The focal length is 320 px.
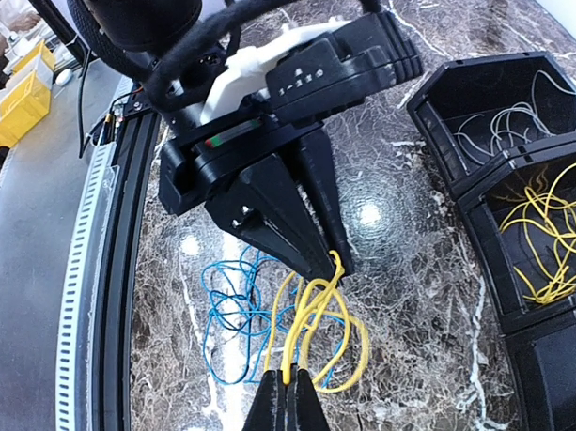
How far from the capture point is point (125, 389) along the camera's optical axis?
0.273 metres

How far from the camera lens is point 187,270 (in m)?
0.318

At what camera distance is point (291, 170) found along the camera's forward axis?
0.161m

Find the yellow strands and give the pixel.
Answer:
(313, 312)

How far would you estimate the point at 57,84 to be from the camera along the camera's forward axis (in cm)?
61.7

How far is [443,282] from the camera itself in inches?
10.04

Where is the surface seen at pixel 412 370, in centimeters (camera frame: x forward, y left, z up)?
(23.0, -10.2, -12.6)

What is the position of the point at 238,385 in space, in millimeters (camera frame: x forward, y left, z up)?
(256, 44, -151)

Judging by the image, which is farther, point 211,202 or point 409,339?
point 409,339

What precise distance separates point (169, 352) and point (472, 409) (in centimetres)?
28.1

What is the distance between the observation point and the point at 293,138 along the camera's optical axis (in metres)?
0.152

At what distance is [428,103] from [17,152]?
80.7 cm

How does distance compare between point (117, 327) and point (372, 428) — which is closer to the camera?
point (372, 428)

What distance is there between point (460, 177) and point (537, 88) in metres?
0.173

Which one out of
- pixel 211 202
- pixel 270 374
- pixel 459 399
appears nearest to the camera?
pixel 270 374

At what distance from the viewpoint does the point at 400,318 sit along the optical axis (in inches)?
9.89

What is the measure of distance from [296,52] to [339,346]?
9.05 inches

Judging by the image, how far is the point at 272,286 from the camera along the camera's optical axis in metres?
0.291
